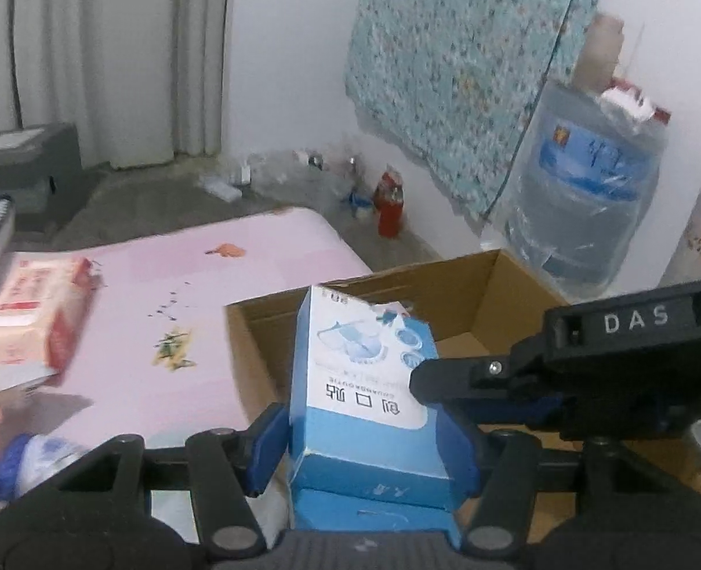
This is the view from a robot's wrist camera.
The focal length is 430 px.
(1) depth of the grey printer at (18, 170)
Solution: 129.6 centimeters.
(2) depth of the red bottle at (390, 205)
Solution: 164.7 centimeters.
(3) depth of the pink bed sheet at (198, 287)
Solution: 52.9 centimeters.
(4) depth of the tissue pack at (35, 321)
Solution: 37.1 centimeters.
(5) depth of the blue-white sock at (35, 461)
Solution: 25.4 centimeters.
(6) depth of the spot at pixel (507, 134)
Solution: 109.4 centimeters.
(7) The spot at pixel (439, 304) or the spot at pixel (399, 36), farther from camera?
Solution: The spot at pixel (399, 36), I'd say.
